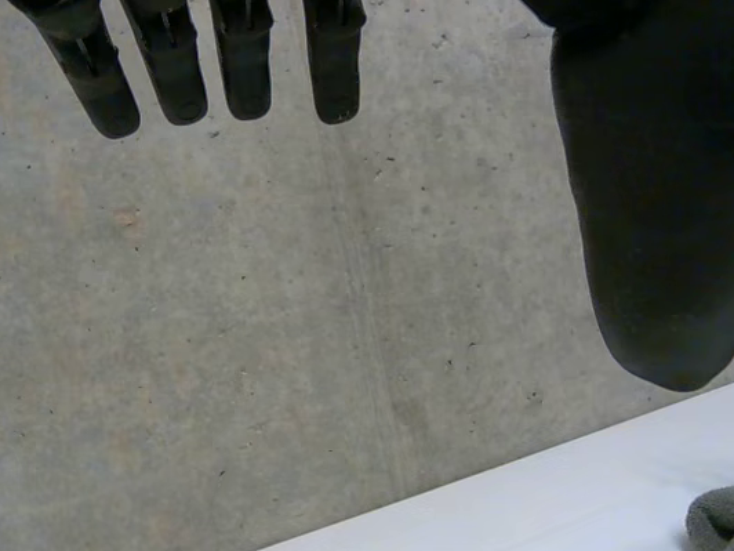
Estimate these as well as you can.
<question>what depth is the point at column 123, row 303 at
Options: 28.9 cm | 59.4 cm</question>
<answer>59.4 cm</answer>
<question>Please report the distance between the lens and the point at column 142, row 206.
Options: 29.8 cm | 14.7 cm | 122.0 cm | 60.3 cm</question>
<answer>60.3 cm</answer>
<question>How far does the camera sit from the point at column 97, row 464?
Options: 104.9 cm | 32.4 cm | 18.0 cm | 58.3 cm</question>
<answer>58.3 cm</answer>
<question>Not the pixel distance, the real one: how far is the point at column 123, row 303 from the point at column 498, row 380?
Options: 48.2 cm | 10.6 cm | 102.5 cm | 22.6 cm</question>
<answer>48.2 cm</answer>
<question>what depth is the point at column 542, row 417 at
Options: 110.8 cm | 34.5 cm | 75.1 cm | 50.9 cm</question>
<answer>75.1 cm</answer>
